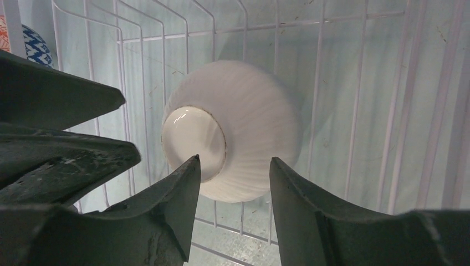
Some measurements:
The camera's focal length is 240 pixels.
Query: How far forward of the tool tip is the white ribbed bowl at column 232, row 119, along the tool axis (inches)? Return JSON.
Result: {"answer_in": 0.7}
